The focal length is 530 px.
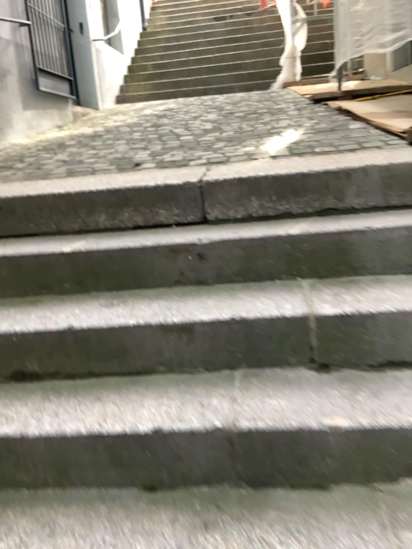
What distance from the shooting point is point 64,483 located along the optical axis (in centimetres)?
140

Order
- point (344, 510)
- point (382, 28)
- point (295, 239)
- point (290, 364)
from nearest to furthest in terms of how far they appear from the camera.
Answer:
1. point (344, 510)
2. point (290, 364)
3. point (295, 239)
4. point (382, 28)

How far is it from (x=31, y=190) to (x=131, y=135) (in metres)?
1.49

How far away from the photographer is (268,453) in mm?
1267

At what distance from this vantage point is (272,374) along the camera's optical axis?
1.52m

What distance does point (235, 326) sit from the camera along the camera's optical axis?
1.52 meters

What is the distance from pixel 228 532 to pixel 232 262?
844 millimetres

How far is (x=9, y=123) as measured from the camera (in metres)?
3.92

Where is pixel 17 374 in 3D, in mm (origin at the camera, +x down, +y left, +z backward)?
(305, 580, -1665)

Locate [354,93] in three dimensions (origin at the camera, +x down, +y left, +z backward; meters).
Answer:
(-1.29, -1.06, -3.75)

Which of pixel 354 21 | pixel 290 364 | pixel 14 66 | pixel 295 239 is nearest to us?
pixel 290 364

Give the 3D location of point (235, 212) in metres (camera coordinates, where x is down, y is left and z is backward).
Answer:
(-0.23, -0.11, -1.96)

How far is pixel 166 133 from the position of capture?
11.2ft

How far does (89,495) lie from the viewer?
1.38 metres

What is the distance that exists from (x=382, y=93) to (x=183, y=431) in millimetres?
2963

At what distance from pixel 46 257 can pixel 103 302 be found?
0.27 metres

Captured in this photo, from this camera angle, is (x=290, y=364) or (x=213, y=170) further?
(x=213, y=170)

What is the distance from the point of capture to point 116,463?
1341 millimetres

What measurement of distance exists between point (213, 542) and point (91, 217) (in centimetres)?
128

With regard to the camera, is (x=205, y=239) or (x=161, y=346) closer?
(x=161, y=346)

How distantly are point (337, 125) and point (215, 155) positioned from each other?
0.95 meters

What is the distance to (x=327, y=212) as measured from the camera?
76.1 inches

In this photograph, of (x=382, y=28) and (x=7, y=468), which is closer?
(x=7, y=468)
